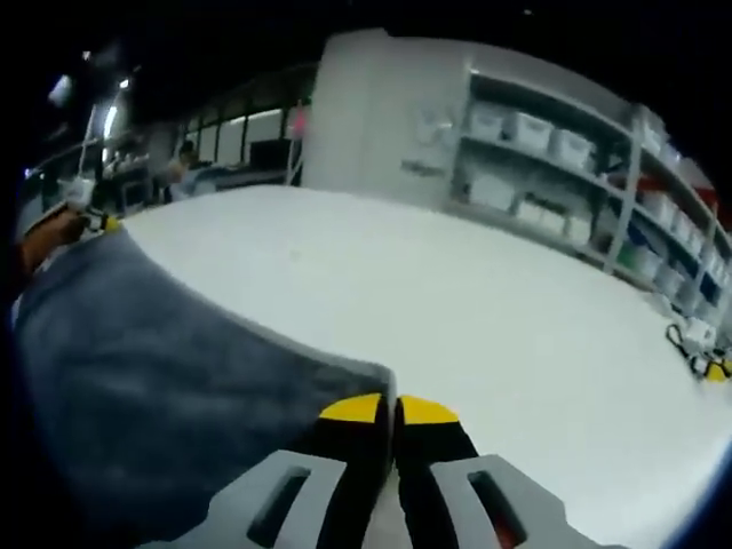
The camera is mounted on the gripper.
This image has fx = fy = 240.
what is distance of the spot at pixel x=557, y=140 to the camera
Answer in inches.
45.6 inches.
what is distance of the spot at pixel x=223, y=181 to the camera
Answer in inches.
67.5 inches.
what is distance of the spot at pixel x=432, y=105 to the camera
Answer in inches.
74.5 inches.
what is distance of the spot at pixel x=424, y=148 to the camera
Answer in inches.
83.0 inches.
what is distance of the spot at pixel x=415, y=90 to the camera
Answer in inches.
73.5 inches.
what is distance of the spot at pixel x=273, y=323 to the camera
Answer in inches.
6.7 inches.
